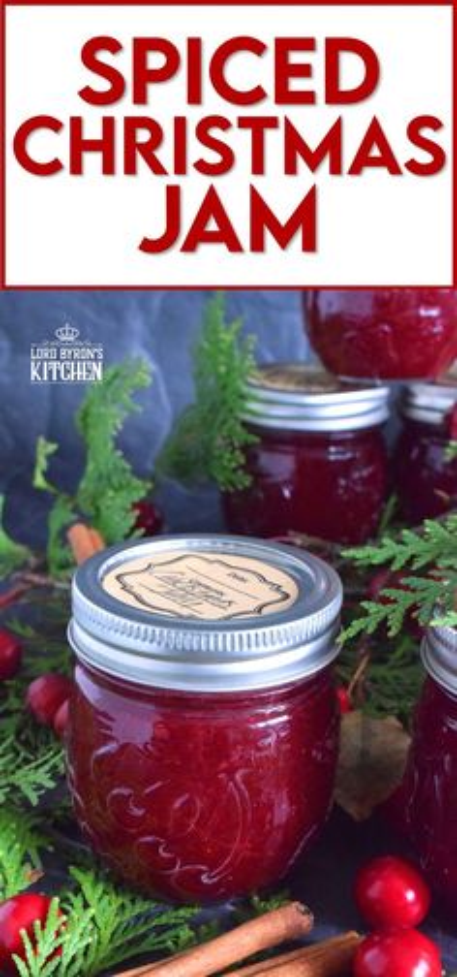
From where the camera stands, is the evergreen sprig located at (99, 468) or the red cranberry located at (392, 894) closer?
Pretty sure it's the red cranberry.
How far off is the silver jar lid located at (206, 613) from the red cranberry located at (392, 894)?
Around 0.086m, point to point.
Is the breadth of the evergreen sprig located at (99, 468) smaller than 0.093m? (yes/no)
Yes
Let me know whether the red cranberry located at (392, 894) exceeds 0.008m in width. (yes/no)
Yes
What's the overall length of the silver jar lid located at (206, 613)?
That's around 0.069m.
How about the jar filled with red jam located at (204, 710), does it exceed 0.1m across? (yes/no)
No
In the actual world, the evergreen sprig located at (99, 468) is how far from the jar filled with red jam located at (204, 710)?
Roughly 0.202m in a straight line.
